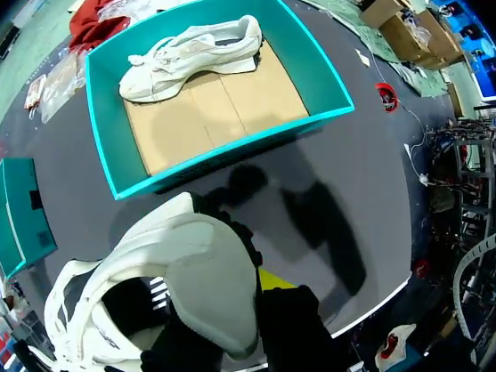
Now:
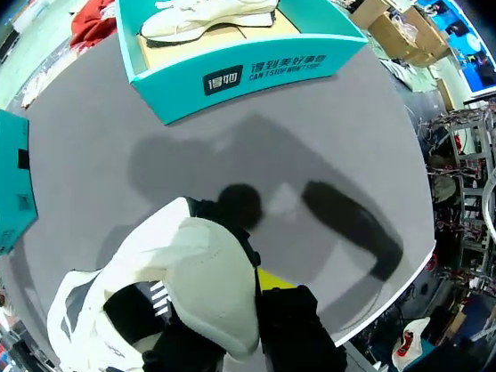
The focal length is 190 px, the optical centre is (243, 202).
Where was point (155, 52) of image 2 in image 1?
[137, 110]
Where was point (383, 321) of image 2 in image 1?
[370, 322]
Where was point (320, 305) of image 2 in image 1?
hidden
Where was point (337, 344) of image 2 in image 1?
hidden
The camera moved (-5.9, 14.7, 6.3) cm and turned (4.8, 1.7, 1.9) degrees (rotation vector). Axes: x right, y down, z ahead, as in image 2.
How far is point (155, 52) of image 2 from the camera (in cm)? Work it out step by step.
In image 1: (137, 110)
Lens distortion: too large to triangulate
Depth ≈ 26.1 cm
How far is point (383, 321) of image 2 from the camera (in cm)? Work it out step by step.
In image 1: (370, 322)
Lens distortion: too large to triangulate
Depth ≈ 113.8 cm
